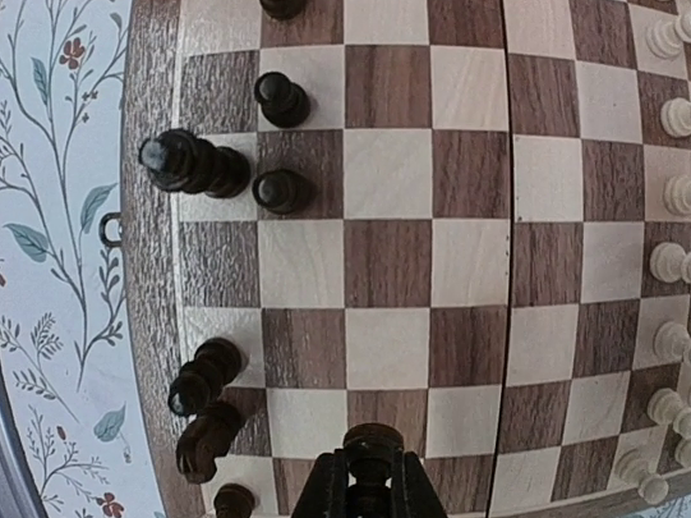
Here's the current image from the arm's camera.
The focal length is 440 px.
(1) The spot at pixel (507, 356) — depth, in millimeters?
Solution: 149 mm.
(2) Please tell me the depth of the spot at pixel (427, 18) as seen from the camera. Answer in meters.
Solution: 0.136 m.
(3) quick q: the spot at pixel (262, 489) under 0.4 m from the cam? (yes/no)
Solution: Yes.
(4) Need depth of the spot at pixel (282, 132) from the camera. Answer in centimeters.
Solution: 14.3 cm.
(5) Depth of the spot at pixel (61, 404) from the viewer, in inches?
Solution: 7.4 in.
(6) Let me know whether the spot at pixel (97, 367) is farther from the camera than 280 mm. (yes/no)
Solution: No.
